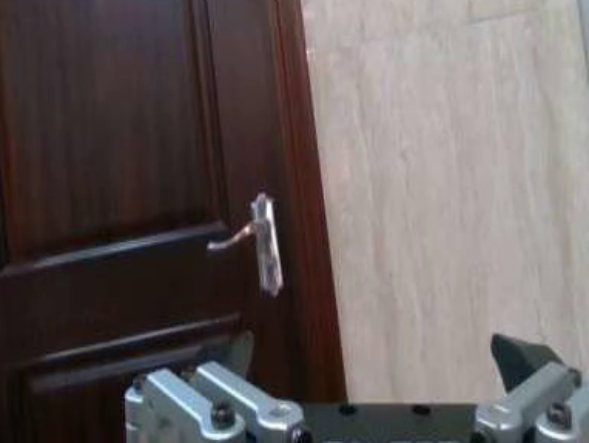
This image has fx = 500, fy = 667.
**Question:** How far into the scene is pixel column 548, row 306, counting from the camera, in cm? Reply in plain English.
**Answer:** Looking through the camera, pixel column 548, row 306 is about 80.8 centimetres away.

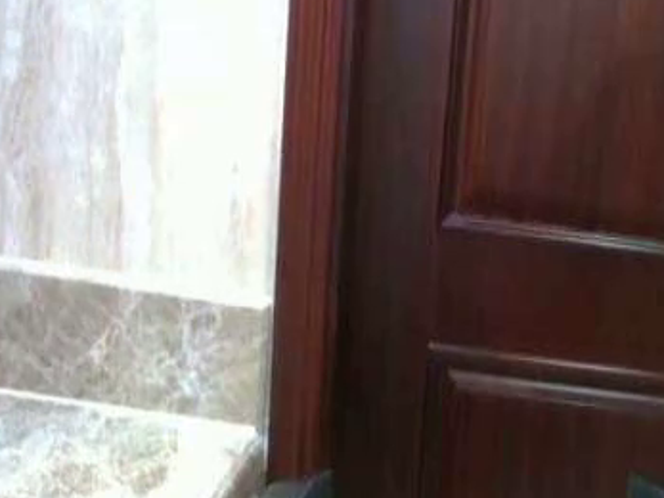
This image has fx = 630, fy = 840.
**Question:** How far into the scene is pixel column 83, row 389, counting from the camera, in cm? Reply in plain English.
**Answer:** Looking through the camera, pixel column 83, row 389 is about 80.8 centimetres away.

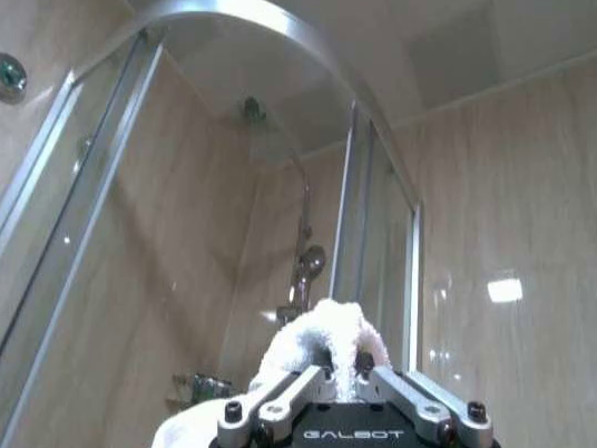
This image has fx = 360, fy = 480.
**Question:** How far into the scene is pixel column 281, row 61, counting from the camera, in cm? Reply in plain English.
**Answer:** Looking through the camera, pixel column 281, row 61 is about 125.6 centimetres away.

